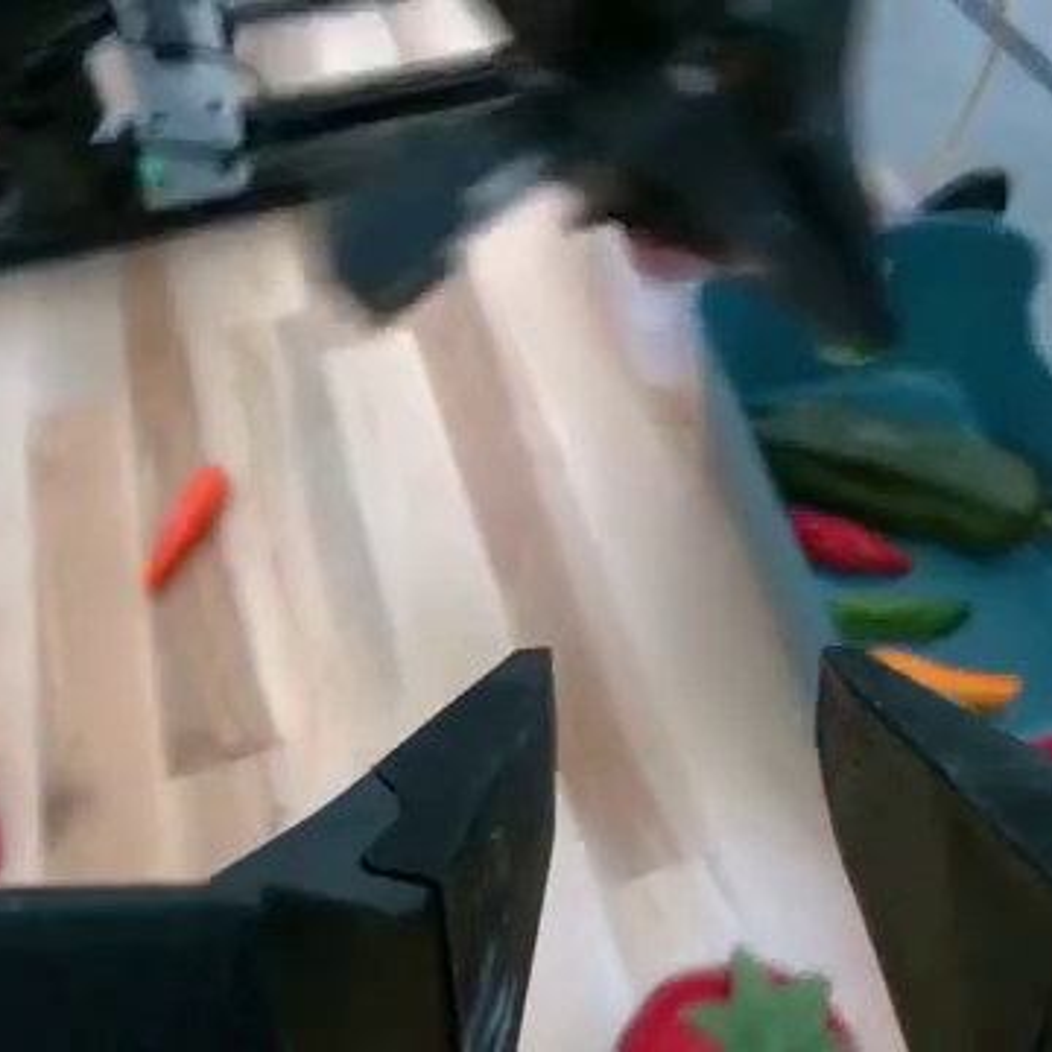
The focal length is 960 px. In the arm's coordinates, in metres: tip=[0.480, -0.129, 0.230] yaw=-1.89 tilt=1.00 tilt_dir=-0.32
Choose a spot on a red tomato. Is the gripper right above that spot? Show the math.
Red tomato: at (732, 1006)
Going straight down, the gripper lands at: (640, 999)
Gap right in the picture ~ 0.022 m
Gap up in the picture ~ -0.004 m
Picture right, in the arm's axes = (cos(yaw), sin(yaw)) = (cos(-1.89), sin(-1.89)) = (-0.314, -0.949)
Picture up, in the arm's axes = (-sin(yaw), cos(yaw)) = (0.949, -0.314)
Move = gap right * picture right + gap up * picture up = 0.022 * (-0.314, -0.949) + (-0.004) * (0.949, -0.314) = (-0.011, -0.020) m
New position = tip + move = (0.480, -0.129) + (-0.011, -0.020) = (0.469, -0.149) m
Distance to move = sqrt((-0.011)**2 + (-0.020)**2) = 0.023 m
Lined up (within 0.02 m)? 0.023 >= 0.02, so no
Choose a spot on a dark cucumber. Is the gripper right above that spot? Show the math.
Dark cucumber: at (907, 466)
Going straight down, the gripper lands at: (640, 999)
Gap right in the picture ~ 0.107 m
Gap up in the picture ~ 0.188 m
Picture right, in the arm's axes = (cos(yaw), sin(yaw)) = (cos(-1.89), sin(-1.89)) = (-0.314, -0.949)
Picture up, in the arm's axes = (-sin(yaw), cos(yaw)) = (0.949, -0.314)
Move = gap right * picture right + gap up * picture up = 0.107 * (-0.314, -0.949) + 0.188 * (0.949, -0.314) = (0.145, -0.161) m
New position = tip + move = (0.480, -0.129) + (0.145, -0.161) = (0.625, -0.290) m
Distance to move = sqrt(0.145**2 + (-0.161)**2) = 0.217 m
Lined up (within 0.02 m)? 0.217 >= 0.02, so no
